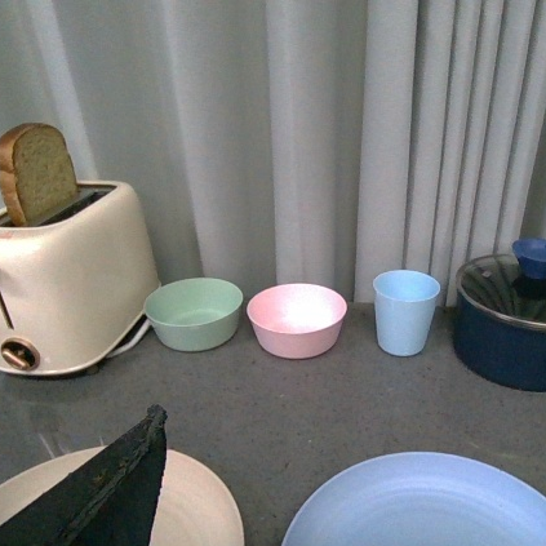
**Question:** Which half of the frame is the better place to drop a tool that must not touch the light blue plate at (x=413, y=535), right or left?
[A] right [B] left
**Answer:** B

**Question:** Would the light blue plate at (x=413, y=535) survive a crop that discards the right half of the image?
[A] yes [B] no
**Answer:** B

